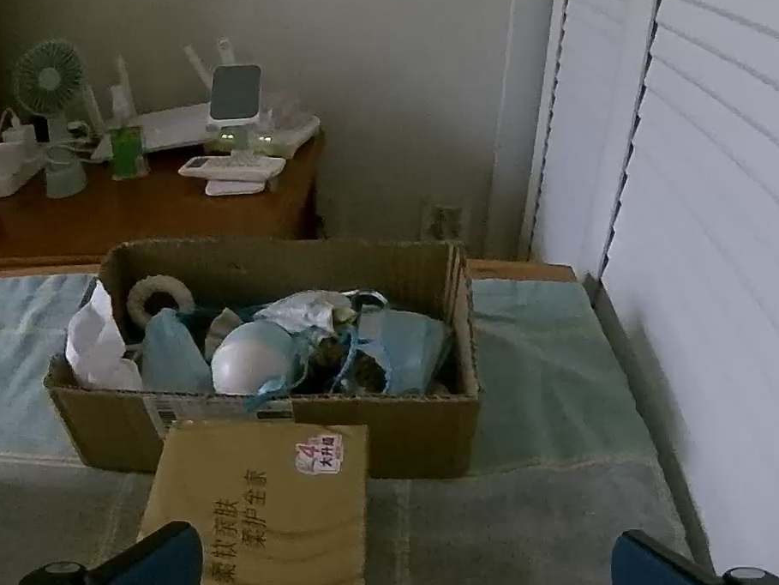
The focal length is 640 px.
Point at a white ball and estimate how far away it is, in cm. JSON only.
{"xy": [252, 355], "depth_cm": 31.0}
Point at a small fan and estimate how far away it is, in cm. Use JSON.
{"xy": [47, 76], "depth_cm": 65.5}
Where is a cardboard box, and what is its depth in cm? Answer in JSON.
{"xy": [271, 494], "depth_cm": 25.5}
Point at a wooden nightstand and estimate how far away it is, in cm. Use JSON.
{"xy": [19, 235], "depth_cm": 66.2}
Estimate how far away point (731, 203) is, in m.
0.307
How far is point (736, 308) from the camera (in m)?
0.306
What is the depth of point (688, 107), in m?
0.349
